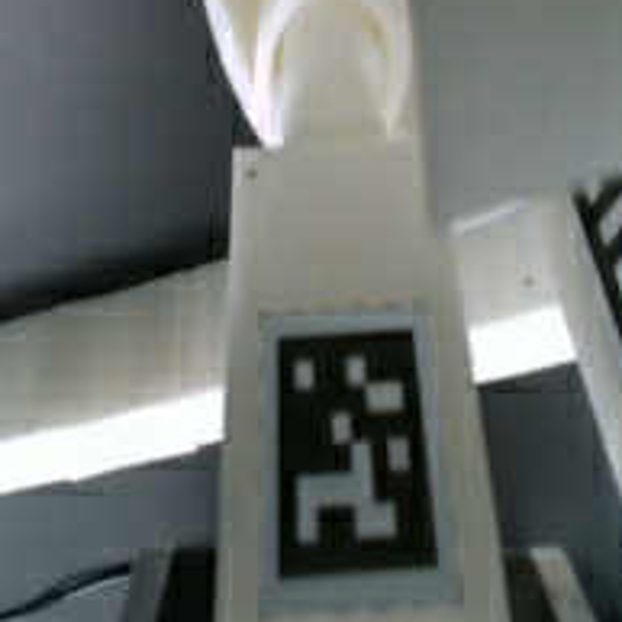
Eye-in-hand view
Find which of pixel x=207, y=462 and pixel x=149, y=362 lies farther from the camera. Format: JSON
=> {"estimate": "pixel x=207, y=462"}
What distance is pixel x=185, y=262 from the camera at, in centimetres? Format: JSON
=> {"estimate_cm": 18.5}
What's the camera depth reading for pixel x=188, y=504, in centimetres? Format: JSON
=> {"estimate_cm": 28.0}
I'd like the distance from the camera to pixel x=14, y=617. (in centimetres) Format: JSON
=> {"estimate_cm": 35.5}
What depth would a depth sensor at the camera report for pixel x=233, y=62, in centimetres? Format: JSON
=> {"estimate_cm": 10.4}
